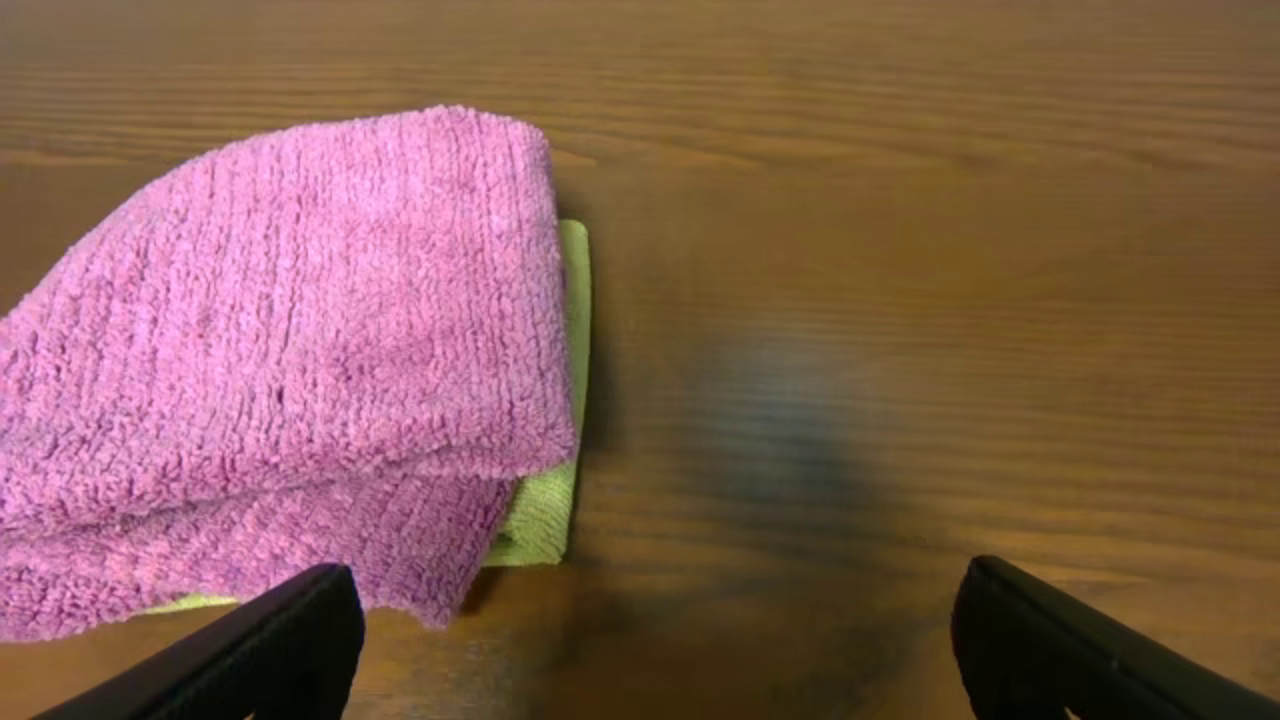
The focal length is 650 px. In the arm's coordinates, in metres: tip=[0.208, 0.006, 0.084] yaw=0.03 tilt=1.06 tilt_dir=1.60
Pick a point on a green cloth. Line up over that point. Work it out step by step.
Green cloth: at (531, 543)
Going straight down, the gripper lands at: (641, 687)
Error right in the image: about -0.033 m
Error up in the image: about 0.037 m
Image right, in the arm's axes = (cos(yaw), sin(yaw)) = (cos(0.03), sin(0.03)) = (1.000, 0.030)
Image up, in the arm's axes = (-sin(yaw), cos(yaw)) = (-0.030, 1.000)
Move = error right * image right + error up * image up = -0.033 * (1.000, 0.030) + 0.037 * (-0.030, 1.000) = (-0.034, 0.036) m
Goal = tip + move = (0.208, 0.006) + (-0.034, 0.036) = (0.174, 0.042) m
Distance to move = sqrt((-0.034)^2 + 0.036^2) = 0.050 m
Already lined up (within 0.02 m)? 0.050 >= 0.02, so no
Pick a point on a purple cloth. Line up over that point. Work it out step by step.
Purple cloth: at (287, 367)
Going straight down, the gripper lands at: (641, 687)
Error right in the image: about -0.089 m
Error up in the image: about 0.065 m
Image right, in the arm's axes = (cos(yaw), sin(yaw)) = (cos(0.03), sin(0.03)) = (1.000, 0.030)
Image up, in the arm's axes = (-sin(yaw), cos(yaw)) = (-0.030, 1.000)
Move = error right * image right + error up * image up = -0.089 * (1.000, 0.030) + 0.065 * (-0.030, 1.000) = (-0.091, 0.062) m
Goal = tip + move = (0.208, 0.006) + (-0.091, 0.062) = (0.117, 0.068) m
Distance to move = sqrt((-0.091)^2 + 0.062^2) = 0.110 m
Already lined up (within 0.02 m)? 0.110 >= 0.02, so no
